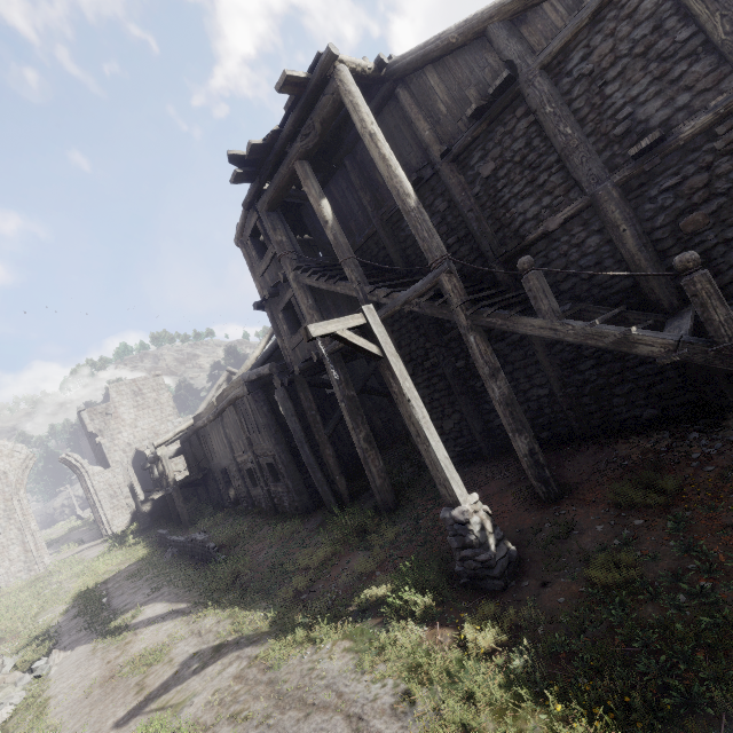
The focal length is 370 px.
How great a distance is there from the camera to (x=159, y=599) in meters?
11.0

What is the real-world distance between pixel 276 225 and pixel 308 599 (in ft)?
33.1

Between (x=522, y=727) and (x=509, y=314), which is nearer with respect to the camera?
(x=522, y=727)

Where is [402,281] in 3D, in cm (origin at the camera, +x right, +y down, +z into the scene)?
(94, -222, 953)

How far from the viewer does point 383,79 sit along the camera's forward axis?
9.59 meters

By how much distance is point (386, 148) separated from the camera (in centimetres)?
793

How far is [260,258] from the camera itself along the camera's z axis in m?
12.6

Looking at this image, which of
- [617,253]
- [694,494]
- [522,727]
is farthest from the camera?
[617,253]

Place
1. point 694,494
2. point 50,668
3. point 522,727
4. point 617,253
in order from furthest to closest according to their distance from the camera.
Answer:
1. point 50,668
2. point 617,253
3. point 694,494
4. point 522,727

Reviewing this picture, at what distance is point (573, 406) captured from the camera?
8477mm

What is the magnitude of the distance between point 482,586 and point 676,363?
5593mm

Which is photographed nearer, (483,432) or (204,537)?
(483,432)

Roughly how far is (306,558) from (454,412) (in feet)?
18.8

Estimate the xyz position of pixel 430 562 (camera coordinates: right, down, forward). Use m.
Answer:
(1.20, 3.71, 6.93)

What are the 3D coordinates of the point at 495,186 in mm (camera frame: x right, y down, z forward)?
(3021, -4230, 8594)

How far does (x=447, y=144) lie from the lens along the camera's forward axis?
29.0ft

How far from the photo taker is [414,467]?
12812 millimetres

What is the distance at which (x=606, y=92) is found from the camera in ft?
22.2

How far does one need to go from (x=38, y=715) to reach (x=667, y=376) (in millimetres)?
14280

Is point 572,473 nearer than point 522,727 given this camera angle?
No

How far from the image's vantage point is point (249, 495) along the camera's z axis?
57.4 feet

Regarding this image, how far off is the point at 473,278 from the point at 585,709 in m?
8.25

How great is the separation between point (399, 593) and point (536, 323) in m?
5.09
